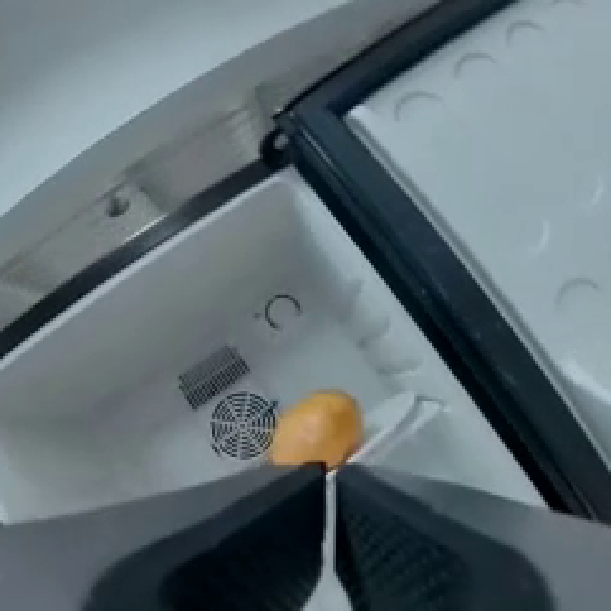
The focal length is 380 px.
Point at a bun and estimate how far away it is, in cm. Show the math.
Position in the image: (316, 427)
Endpoints: (273, 429), (362, 429)
Apparent span = 362 - 273 = 89 px
Actual span ≈ 8.2 cm
Distance = focal length · actual span / apparent span = 380 · 8.2 / 89 = 35.0 cm
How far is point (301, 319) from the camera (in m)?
0.508
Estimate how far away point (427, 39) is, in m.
0.263
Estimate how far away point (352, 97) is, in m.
0.265
